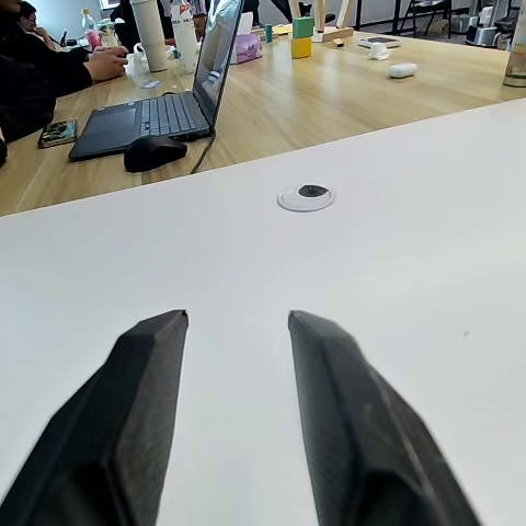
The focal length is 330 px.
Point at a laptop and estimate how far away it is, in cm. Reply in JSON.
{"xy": [158, 111], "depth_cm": 64.2}
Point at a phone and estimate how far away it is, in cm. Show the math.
Pixel: (57, 133)
Endpoints: (39, 137), (77, 130)
Apparent span = √((77 - 39)² + (137 - 130)²) = 39 px
Physical span ≈ 7.5 cm
Depth = focal length · physical span / apparent span = 330 · 7.5 / 39 = 63.5 cm
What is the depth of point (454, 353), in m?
0.189
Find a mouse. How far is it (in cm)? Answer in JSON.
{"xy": [156, 152], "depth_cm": 46.4}
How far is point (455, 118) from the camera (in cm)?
41.6
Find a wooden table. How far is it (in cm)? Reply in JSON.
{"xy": [362, 88], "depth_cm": 58.9}
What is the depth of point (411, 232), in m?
0.269
